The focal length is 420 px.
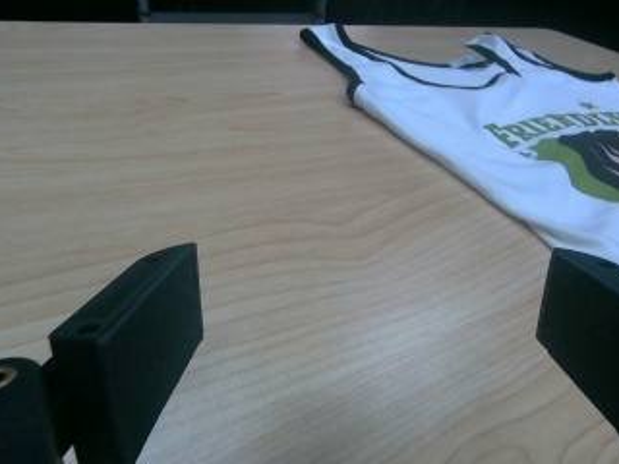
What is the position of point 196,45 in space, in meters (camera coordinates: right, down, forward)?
(-0.105, -0.174, 0.395)

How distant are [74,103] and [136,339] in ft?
0.852

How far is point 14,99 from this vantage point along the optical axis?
0.272 m

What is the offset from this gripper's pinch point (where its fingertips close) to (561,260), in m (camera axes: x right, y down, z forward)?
(0.039, -0.002, -0.025)

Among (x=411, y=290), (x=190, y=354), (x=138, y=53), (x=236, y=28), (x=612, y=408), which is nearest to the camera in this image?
(x=612, y=408)

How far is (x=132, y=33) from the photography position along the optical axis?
1.321 feet

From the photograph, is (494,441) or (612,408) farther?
(494,441)

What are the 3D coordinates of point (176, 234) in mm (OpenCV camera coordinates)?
(-58, 1, 188)

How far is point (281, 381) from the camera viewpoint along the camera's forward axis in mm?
137

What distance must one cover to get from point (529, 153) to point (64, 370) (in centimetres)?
29.8

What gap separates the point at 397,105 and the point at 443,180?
0.093 meters

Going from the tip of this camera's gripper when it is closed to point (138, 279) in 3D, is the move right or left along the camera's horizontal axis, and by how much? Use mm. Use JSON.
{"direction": "left", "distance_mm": 47}

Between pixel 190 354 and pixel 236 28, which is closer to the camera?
pixel 190 354

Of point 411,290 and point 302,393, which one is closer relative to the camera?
point 302,393

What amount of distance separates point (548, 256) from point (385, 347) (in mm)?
108

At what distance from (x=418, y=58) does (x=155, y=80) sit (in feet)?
0.901

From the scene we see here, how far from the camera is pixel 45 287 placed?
6.23 inches

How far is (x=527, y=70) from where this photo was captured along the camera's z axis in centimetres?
44.0

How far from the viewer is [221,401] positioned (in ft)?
0.428

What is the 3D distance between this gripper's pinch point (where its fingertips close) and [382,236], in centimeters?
9.1

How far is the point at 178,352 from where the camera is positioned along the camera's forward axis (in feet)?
0.287

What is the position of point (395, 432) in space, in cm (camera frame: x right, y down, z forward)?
(2.6, 6.1, 12.7)

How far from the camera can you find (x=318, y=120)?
29.6 centimetres

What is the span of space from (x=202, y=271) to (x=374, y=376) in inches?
3.12

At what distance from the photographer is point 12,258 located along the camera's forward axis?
0.168 metres

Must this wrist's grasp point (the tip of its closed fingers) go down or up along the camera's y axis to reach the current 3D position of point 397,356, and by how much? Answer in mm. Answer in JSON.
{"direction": "down", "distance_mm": 37}

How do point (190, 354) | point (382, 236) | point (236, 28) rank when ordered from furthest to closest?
point (236, 28) > point (382, 236) > point (190, 354)
